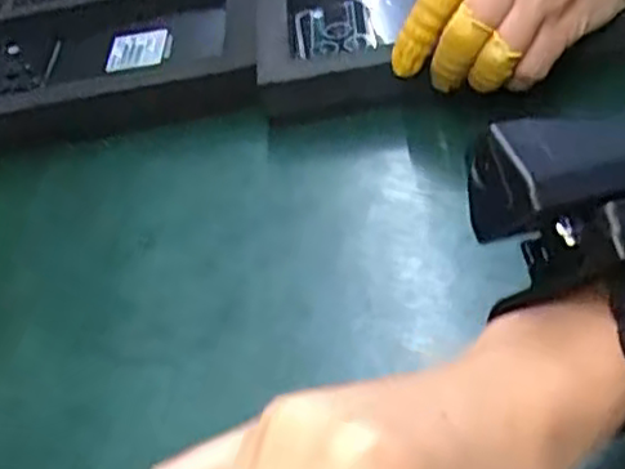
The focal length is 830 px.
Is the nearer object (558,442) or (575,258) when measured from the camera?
(558,442)

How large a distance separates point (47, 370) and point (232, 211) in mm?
116

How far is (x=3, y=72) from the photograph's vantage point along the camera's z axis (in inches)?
21.88

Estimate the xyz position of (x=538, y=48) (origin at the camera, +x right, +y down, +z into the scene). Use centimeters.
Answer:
(11.7, -9.6, 42.8)

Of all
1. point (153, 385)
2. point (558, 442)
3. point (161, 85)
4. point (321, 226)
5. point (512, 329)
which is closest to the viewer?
point (558, 442)

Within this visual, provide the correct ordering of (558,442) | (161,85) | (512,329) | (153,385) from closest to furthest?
(558,442) < (512,329) < (153,385) < (161,85)

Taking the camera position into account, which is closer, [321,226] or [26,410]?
[26,410]

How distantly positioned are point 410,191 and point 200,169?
115mm

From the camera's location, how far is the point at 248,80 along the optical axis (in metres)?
0.47

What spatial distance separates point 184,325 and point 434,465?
0.713ft

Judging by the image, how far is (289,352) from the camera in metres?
0.37

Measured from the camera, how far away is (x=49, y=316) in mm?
406

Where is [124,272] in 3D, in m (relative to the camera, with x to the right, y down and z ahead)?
(-0.092, 0.019, 0.415)

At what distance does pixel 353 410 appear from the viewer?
18.7cm

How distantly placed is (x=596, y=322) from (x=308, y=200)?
21.3 cm

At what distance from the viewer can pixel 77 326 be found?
39.5cm

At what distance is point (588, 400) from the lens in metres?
0.22

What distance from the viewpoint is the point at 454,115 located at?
1.506 ft

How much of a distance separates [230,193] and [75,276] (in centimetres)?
8.7

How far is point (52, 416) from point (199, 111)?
8.15 inches

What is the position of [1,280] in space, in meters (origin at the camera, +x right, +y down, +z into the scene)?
(-0.159, 0.024, 0.436)

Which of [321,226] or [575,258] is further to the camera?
[321,226]

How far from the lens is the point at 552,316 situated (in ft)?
0.79
